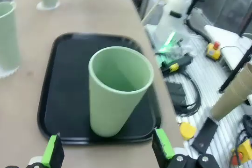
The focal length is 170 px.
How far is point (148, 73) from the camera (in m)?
0.234
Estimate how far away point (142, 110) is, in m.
0.373
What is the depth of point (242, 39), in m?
0.944
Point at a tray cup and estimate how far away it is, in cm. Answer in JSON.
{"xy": [118, 92], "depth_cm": 19.4}
